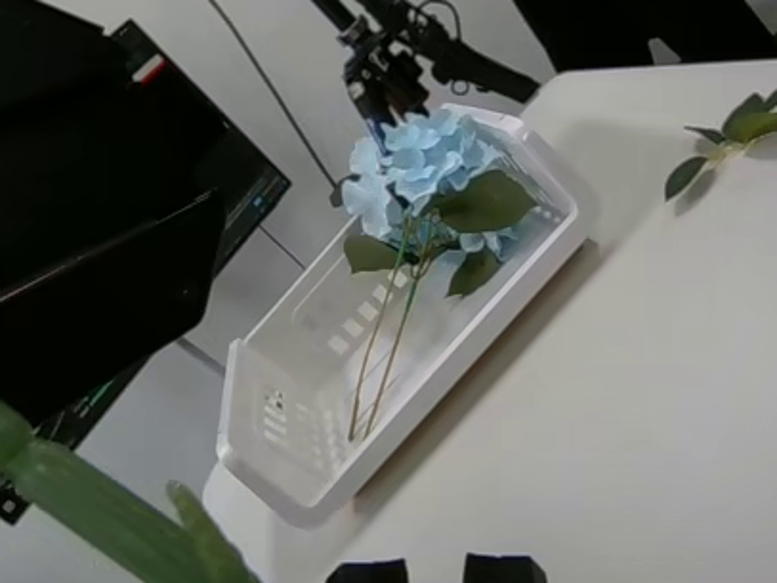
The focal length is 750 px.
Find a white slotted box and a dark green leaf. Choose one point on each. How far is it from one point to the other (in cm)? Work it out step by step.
White slotted box: at (287, 406), depth ≈ 75.7 cm
Dark green leaf: at (478, 270), depth ≈ 71.5 cm
Gap in the image plane ≈ 23.6 cm
Depth gap = 75.7 - 71.5 = 4.2 cm
Total distance = sqrt(gap in the image plane^2 + depth gap^2) = sqrt(23.6^2 + 4.2^2) = 24.0 cm
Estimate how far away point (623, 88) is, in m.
0.808
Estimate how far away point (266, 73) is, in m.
2.200
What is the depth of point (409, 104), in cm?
110.7
